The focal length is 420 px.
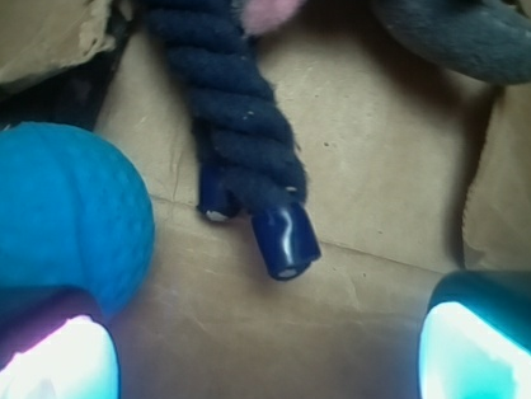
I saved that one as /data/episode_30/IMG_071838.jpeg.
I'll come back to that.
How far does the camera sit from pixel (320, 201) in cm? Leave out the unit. 11.7
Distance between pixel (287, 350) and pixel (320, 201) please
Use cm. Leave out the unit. 4.1
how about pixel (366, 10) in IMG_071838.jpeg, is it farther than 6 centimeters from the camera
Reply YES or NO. YES.
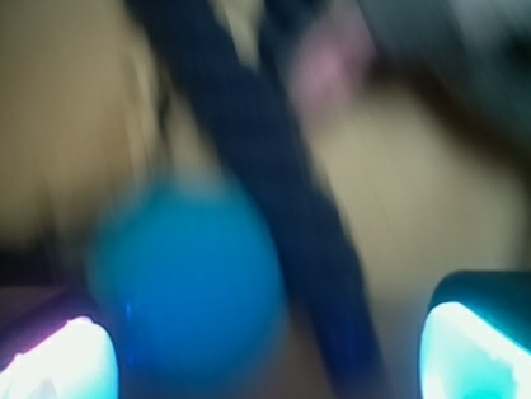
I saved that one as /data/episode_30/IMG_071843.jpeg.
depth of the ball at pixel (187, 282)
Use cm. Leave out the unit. 7.7
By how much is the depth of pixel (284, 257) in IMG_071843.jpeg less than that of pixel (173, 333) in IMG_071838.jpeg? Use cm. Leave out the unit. 2.2
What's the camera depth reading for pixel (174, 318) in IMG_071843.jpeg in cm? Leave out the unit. 7.6
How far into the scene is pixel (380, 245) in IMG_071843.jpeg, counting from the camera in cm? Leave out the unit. 11.6
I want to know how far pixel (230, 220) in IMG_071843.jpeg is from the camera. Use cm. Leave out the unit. 8.1
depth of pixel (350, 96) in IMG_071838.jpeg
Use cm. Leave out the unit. 12.0
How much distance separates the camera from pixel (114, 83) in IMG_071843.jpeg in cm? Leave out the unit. 10.4
